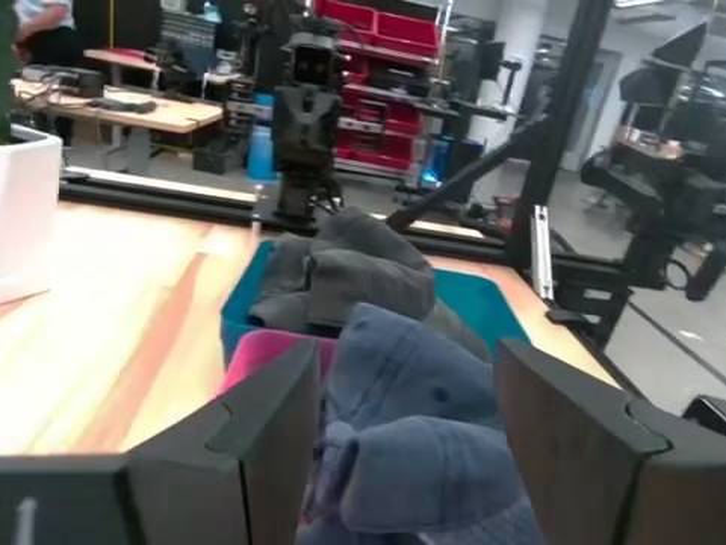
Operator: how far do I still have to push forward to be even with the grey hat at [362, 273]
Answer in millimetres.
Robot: 250 mm
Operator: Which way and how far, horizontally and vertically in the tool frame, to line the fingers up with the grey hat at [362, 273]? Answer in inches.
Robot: 0.5 in to the left, 2.6 in down
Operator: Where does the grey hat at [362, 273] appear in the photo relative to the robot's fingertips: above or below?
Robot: above
